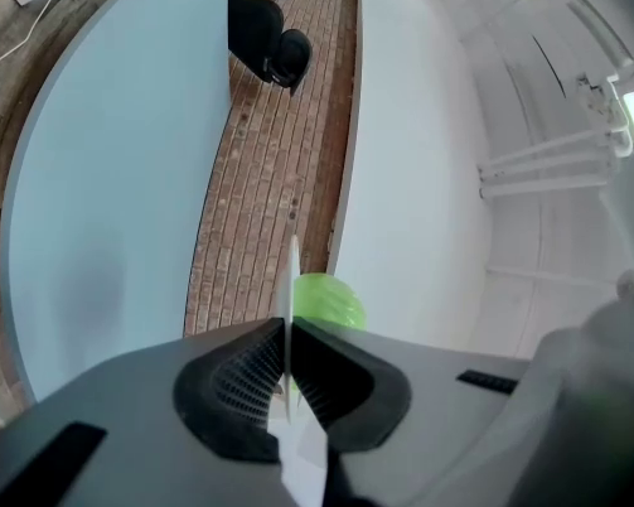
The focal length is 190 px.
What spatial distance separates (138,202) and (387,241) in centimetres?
102.4

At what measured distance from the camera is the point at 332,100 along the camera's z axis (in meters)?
0.923

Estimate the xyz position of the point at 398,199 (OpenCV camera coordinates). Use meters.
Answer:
(0.457, -0.284, 0.998)

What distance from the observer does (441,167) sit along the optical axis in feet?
3.724

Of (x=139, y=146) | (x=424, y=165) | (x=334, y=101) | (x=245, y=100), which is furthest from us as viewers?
(x=424, y=165)

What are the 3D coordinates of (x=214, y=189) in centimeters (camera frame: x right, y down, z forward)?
(-46.5, -28.8, 75.4)

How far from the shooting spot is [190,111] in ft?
1.112

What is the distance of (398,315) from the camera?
1.096 metres

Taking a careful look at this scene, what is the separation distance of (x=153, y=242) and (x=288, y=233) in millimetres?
625

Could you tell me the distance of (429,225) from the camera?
1115 millimetres

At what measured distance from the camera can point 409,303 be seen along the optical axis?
1.116 metres

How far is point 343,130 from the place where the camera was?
97.1 centimetres

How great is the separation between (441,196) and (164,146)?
1458 mm

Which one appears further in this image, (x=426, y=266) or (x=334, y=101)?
(x=426, y=266)

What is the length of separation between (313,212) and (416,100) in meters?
1.104

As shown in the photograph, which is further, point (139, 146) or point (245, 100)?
point (245, 100)

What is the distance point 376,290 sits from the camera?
1.002 m
